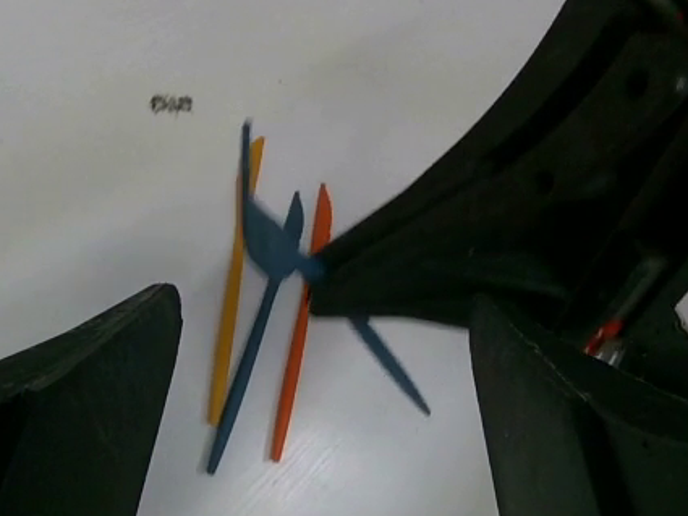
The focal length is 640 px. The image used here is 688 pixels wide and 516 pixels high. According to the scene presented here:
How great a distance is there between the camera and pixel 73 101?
1.178 ft

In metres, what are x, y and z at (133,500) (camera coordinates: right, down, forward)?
(-0.041, 0.047, 0.125)

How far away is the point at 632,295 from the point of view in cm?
17.8

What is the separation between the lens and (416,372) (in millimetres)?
456

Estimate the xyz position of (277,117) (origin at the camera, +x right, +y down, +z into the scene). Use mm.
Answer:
(-46, -99, 442)

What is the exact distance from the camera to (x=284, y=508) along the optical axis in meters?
0.37

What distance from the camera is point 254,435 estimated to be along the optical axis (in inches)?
14.70

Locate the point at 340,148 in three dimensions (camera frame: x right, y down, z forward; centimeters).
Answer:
(-0.2, -8.1, 46.8)

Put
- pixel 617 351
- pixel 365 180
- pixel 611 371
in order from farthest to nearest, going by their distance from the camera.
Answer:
pixel 365 180, pixel 617 351, pixel 611 371

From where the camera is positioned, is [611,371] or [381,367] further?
[381,367]

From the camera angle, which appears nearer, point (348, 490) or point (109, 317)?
point (109, 317)

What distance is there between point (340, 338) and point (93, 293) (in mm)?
161

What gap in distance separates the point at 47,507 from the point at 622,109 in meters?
0.14

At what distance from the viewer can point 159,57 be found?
39.8 centimetres

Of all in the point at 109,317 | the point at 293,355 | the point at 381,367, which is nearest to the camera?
the point at 109,317

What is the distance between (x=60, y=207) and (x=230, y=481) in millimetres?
177

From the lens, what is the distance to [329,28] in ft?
1.62

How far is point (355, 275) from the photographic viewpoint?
0.19m

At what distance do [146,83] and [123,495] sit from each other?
0.32 metres

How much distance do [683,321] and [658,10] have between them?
1.990 feet

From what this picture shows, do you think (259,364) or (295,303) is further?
(295,303)

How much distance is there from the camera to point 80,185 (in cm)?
35.0

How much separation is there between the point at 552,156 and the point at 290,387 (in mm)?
266
